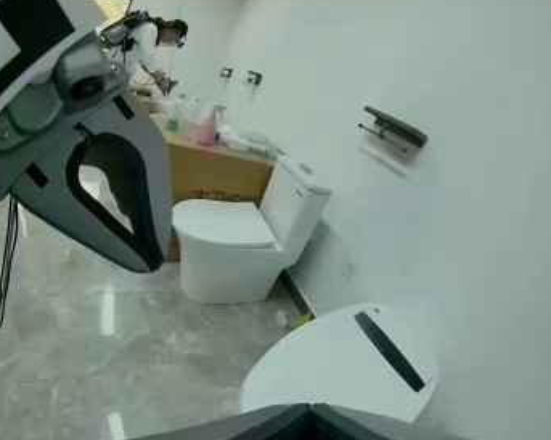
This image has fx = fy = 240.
### Are the camera and the lid at pixel (342, 358) more than 0.9 metres apart? Return a boolean.
False

### Give me the depth of the surface at (256, 275).
About 1.19 metres

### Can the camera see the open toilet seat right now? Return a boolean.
False

